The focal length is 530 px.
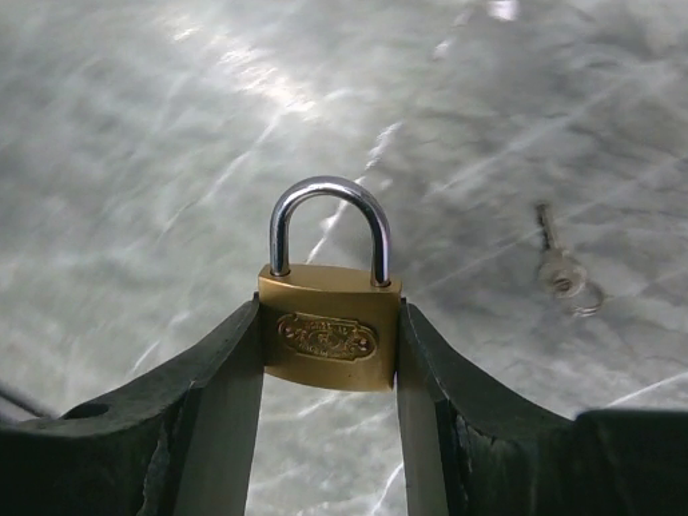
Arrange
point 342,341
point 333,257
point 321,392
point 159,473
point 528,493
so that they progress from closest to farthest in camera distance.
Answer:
point 528,493
point 159,473
point 342,341
point 333,257
point 321,392

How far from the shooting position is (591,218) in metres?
0.164

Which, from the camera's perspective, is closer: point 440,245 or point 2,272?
point 440,245

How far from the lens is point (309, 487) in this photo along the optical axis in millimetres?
250

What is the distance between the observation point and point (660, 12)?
0.135m

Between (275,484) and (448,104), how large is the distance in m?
0.193

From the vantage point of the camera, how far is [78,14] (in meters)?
0.165

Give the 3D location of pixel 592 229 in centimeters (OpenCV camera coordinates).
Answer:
(7.9, -0.9, 16.6)

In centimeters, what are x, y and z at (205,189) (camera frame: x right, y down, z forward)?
(-4.9, -2.4, 18.6)

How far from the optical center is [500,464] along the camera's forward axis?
0.047 metres

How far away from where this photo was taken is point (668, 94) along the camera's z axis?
14.4cm

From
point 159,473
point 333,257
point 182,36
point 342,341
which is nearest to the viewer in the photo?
point 159,473

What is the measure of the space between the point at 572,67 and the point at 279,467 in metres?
0.205

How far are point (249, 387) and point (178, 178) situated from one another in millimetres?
98

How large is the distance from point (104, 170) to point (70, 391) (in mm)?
121

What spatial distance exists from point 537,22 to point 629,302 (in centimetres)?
9.7

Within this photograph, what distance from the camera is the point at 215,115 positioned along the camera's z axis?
172 mm

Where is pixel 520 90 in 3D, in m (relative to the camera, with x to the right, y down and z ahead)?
(0.051, -0.049, 0.151)

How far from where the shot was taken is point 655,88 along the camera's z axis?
0.144 m

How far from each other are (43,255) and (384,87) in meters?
0.155

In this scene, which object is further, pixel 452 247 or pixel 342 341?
pixel 452 247

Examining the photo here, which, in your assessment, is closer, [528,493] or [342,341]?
[528,493]

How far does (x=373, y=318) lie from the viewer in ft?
0.435
